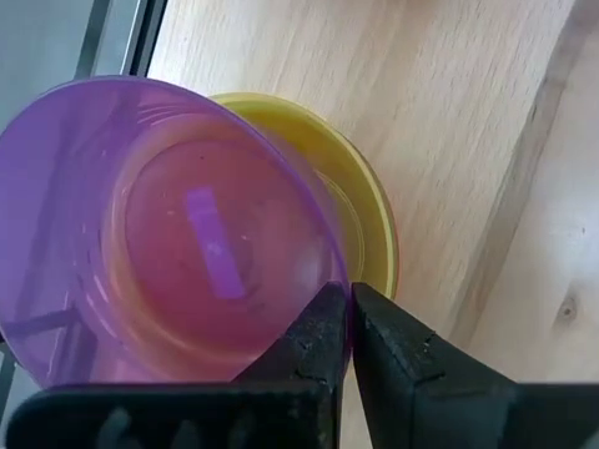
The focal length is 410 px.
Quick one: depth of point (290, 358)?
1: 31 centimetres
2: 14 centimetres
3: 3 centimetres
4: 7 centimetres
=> 4
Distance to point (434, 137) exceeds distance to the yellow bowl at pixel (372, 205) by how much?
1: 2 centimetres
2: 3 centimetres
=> 2
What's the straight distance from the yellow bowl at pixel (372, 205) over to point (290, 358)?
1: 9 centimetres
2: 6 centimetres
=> 1
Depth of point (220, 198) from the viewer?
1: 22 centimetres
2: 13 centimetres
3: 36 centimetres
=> 2
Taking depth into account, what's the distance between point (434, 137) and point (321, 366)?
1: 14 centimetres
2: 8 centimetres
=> 1
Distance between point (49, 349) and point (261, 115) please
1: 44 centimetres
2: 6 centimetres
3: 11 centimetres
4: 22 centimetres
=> 3
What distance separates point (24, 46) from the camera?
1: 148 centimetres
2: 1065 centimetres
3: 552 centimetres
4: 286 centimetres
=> 1
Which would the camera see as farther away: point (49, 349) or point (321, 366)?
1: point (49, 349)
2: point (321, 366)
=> 1
